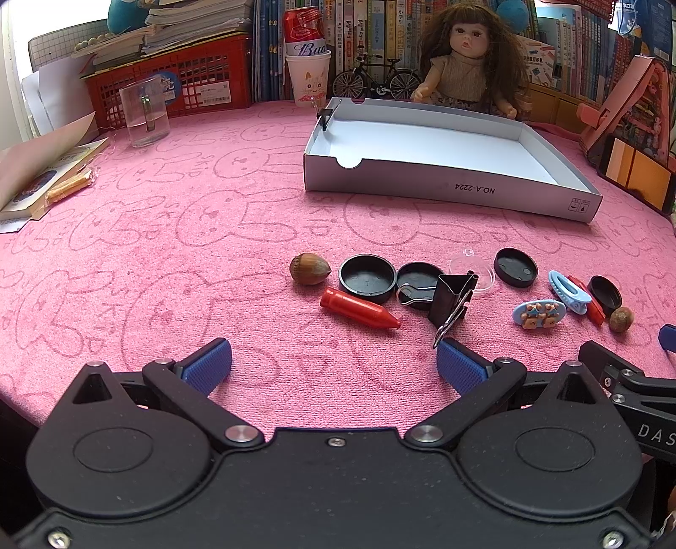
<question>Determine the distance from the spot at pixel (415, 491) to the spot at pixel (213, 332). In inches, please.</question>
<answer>5.8 in</answer>
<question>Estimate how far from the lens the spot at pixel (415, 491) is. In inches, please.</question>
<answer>1.7 in</answer>
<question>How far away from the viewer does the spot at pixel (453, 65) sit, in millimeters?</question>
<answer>427 mm</answer>
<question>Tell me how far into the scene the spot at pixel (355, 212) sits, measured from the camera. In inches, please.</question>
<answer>9.9 in</answer>
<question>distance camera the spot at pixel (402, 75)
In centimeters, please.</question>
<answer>51.3 cm</answer>
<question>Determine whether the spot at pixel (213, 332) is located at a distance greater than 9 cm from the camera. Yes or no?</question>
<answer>yes</answer>
